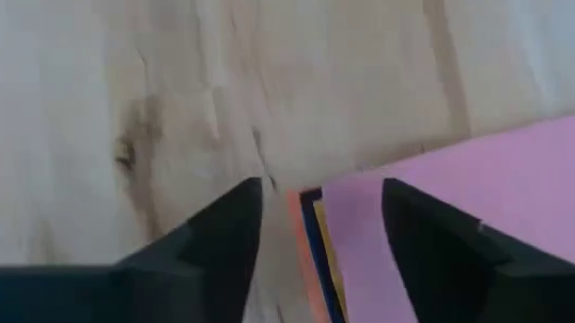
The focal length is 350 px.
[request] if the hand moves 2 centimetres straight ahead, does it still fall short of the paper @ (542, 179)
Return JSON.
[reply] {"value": true}
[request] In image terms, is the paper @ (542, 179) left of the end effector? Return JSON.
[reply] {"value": false}
